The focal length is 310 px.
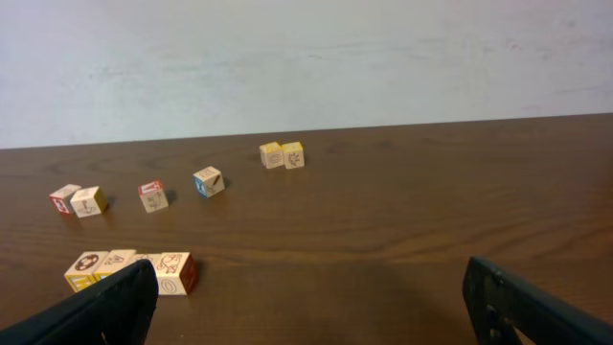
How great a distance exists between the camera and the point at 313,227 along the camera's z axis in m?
0.370

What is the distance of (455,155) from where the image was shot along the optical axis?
0.483 m

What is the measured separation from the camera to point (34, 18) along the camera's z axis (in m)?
0.544

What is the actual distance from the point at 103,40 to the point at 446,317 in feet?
2.182

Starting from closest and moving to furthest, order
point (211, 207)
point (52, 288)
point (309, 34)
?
point (52, 288), point (211, 207), point (309, 34)

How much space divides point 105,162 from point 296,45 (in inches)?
16.14

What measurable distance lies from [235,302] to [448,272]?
0.204m

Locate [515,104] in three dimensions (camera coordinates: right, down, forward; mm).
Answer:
(386, -120, 560)

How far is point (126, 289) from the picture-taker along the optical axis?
0.080m

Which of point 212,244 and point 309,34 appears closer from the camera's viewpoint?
point 212,244

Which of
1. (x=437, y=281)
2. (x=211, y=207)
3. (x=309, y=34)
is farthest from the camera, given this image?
(x=309, y=34)

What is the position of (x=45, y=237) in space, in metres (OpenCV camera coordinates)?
(-0.336, 0.086, 0.401)

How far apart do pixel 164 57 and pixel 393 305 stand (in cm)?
54.4

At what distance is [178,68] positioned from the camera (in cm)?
56.8

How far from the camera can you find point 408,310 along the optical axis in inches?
10.47

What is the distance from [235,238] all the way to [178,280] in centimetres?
8.8

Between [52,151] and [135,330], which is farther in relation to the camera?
[52,151]

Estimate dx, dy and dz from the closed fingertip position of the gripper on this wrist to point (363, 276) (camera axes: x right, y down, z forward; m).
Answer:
(0.059, 0.067, 0.207)

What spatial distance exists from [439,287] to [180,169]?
426 millimetres

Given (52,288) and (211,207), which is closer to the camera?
(52,288)

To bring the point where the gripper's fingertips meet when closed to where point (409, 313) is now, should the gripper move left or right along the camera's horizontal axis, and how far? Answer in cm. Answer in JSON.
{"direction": "right", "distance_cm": 9.0}

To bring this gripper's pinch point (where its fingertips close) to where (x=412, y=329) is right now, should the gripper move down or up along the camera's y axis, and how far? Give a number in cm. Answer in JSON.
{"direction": "down", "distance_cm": 9.4}

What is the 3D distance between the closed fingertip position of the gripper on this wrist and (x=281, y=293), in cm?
21.5

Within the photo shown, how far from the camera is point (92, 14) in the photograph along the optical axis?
53.2cm

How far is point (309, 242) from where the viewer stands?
13.69 inches

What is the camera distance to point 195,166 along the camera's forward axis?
0.530 m

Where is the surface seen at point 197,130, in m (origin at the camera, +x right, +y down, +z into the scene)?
(-0.214, -0.082, 0.629)
